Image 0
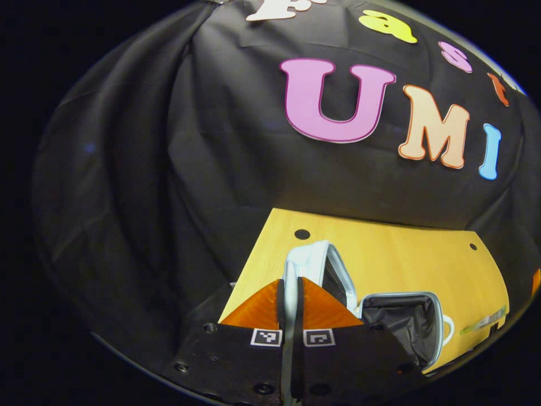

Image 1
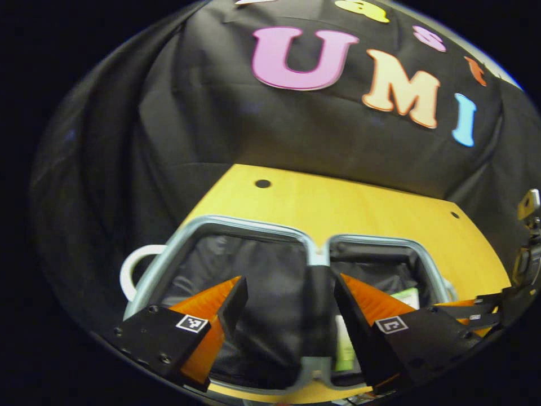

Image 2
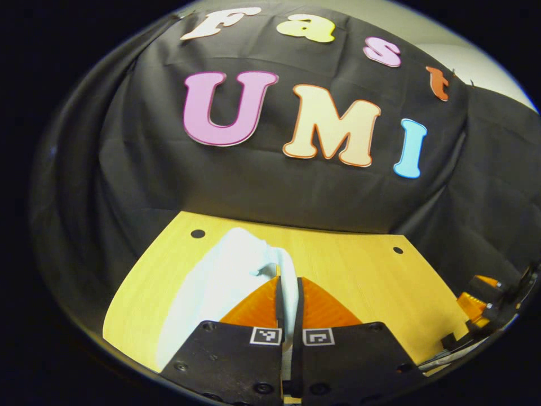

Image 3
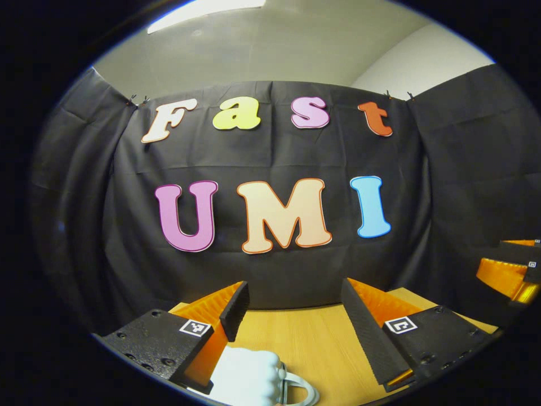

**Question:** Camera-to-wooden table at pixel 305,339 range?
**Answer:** 15.6 in

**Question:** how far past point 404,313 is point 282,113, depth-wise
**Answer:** 25.1 in

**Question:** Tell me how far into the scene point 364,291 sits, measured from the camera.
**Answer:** 4.2 in

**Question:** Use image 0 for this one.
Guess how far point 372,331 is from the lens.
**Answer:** 2.1 in

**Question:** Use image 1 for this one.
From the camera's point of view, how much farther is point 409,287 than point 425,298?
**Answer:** 1.6 in

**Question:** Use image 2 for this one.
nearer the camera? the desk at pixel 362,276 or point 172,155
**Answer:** The desk at pixel 362,276

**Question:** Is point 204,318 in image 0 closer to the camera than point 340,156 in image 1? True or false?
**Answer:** False

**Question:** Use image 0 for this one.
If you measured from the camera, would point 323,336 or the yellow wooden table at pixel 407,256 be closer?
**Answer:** Point 323,336

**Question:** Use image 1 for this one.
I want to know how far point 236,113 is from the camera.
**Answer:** 20.3 in

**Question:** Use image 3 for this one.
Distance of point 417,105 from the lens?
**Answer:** 24.7 in

